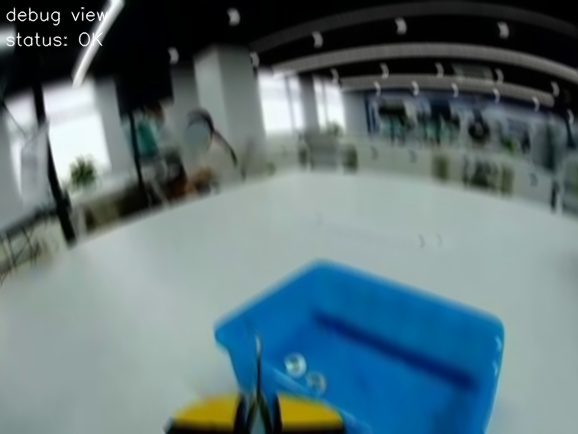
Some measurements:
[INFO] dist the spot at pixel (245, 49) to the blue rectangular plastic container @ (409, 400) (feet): 16.1
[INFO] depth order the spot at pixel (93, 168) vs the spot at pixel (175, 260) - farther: spot at pixel (93, 168)
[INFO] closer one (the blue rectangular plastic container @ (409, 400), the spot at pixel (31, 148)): blue rectangular plastic container @ (409, 400)
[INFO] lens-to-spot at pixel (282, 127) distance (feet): 18.5
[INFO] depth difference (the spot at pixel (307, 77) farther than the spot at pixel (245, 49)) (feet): 6.3
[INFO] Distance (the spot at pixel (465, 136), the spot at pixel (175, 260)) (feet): 16.9
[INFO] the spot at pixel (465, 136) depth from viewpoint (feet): 13.3
